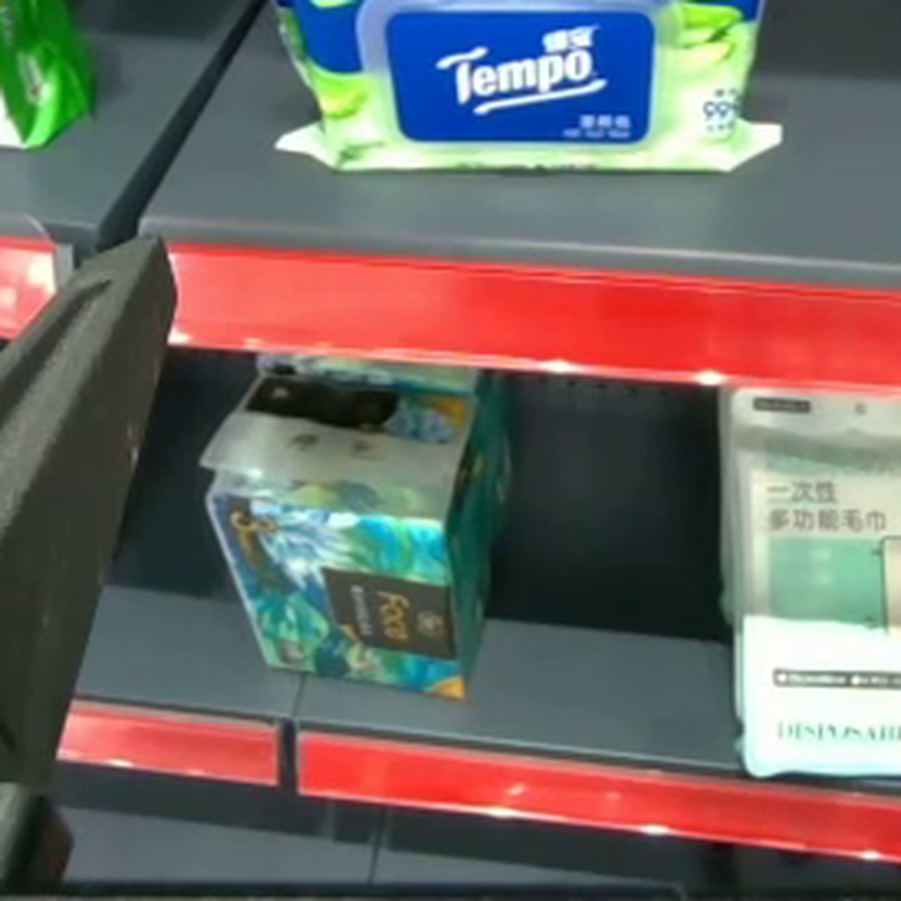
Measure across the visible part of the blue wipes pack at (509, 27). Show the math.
Real size ≈ 17.7 cm
Endpoints: (281, 29), (758, 26)
Size in the image = sqrt((758 - 281)^2 + (29 - 26)^2) = 477 px
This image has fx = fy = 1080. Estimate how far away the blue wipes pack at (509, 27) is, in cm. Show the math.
Distance = focal length * real size / size in the image = 1080 * 17.7 / 477 = 40.1 cm
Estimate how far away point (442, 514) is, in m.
0.577
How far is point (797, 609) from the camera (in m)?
0.666
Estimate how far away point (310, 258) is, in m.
0.411
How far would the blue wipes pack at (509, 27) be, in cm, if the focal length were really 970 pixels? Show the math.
Distance = focal length * real size / size in the image = 970 * 17.7 / 477 = 36.0 cm
